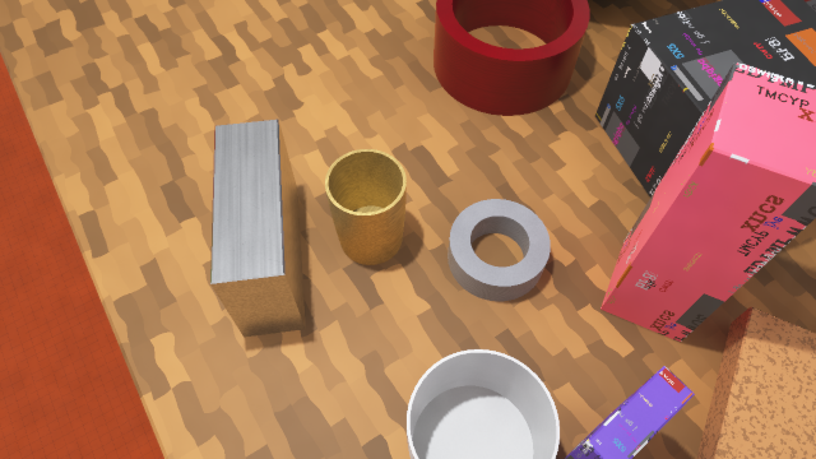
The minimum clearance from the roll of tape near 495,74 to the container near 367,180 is 3.8 in.
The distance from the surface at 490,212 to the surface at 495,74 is 3.6 in.
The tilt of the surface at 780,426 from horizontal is 0°.
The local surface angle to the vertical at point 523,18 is 0°.
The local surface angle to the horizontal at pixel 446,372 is 89°.
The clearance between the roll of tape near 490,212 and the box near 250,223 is 3.2 in.
